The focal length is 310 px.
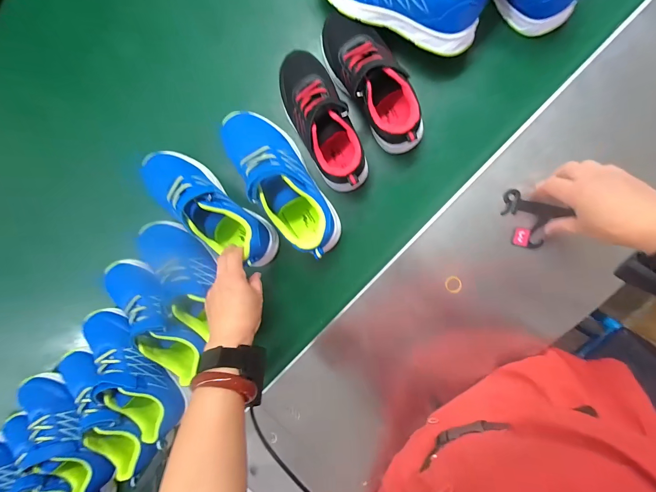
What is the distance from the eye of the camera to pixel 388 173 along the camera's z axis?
1.539 ft

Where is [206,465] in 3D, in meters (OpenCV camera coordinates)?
(-0.105, 0.189, 0.264)

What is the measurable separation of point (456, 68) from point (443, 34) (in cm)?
7.2

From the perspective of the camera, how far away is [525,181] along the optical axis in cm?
42.1

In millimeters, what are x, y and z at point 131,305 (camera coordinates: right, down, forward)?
(-309, 94, 481)

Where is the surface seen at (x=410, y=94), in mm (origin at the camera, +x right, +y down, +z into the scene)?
(107, -195, 393)

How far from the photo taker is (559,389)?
349 mm

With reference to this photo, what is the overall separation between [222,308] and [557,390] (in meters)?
0.400

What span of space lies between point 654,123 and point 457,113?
0.792 feet

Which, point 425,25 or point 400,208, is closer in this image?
point 425,25

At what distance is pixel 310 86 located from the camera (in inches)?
16.37

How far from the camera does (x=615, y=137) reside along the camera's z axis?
40.2cm

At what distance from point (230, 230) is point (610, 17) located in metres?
0.591

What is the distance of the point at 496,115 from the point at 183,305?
529 millimetres

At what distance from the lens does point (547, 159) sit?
41.6 centimetres

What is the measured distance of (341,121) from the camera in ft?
1.312

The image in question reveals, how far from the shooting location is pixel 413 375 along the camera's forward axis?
0.494 meters

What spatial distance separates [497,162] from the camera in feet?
1.361

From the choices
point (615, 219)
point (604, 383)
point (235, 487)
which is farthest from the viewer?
point (604, 383)

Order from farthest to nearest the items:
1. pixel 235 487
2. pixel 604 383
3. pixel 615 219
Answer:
pixel 604 383
pixel 615 219
pixel 235 487

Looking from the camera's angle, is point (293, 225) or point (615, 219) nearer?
point (615, 219)

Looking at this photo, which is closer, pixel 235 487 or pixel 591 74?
pixel 235 487

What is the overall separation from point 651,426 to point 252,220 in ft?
1.698
